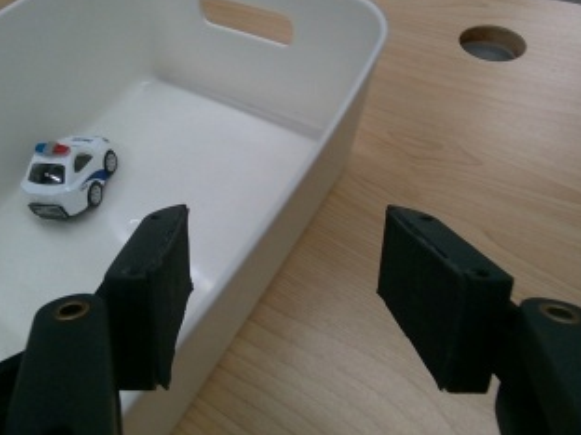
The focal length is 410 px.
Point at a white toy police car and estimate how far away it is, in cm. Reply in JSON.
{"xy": [71, 170], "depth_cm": 23.5}
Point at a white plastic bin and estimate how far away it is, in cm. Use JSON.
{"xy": [226, 108], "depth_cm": 30.0}
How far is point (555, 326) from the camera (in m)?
0.065
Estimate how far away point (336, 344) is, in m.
0.200
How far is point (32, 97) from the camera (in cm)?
25.5
